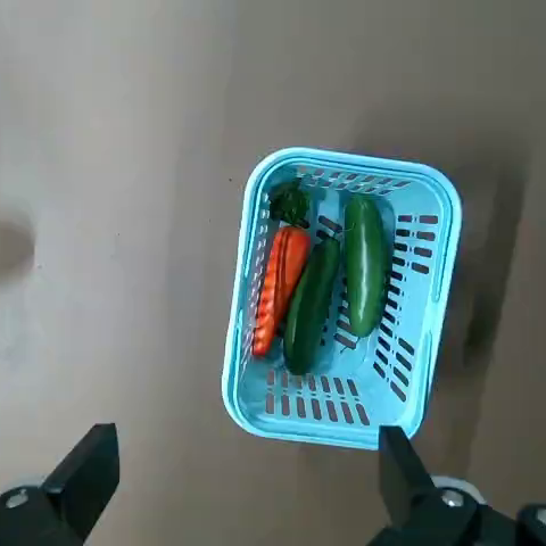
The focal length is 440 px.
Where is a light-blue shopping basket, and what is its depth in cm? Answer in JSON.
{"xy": [366, 383], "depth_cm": 53.4}
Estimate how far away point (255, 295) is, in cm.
49.6
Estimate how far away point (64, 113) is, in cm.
52.8
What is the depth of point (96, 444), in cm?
12.4
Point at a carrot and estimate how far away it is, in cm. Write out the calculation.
Location: (290, 245)
Endpoints: (263, 355), (295, 228)
Size in pixels = √((295 - 263)² + (355 - 228)²) = 131 px
Actual size ≈ 16.4 cm
Distance from the camera = focal length × actual size / size in pixels = 440 × 16.4 / 131 = 55.1 cm
